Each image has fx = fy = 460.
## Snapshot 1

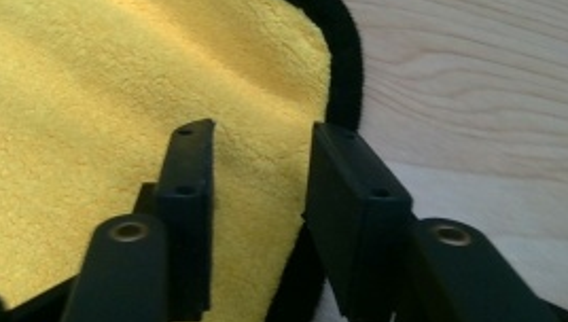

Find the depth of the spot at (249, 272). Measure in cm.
About 9.1 centimeters.

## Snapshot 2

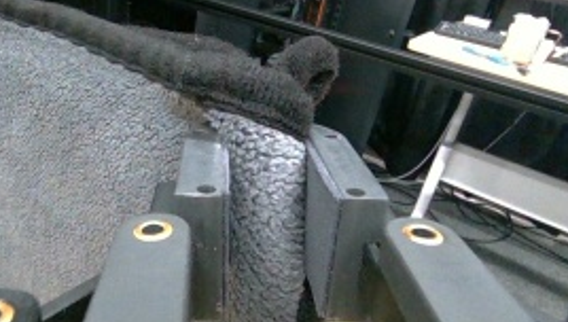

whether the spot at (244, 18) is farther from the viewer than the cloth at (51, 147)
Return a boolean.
True

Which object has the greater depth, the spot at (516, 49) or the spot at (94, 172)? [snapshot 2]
The spot at (516, 49).

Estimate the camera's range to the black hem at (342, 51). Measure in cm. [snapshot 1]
About 11.6 centimeters.

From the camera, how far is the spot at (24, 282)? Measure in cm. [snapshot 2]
About 15.4 centimeters.

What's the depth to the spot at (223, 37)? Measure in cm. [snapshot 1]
About 11.4 centimeters.

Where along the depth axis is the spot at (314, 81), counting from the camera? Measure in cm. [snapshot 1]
About 11.1 centimeters.

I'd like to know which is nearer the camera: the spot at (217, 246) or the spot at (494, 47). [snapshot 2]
The spot at (217, 246).

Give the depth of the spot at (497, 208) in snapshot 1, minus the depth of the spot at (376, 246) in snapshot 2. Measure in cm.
4.3 centimeters.

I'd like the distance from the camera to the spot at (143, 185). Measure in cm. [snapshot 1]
About 9.2 centimeters.

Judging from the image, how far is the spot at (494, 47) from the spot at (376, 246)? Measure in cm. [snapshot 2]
About 126.9 centimeters.

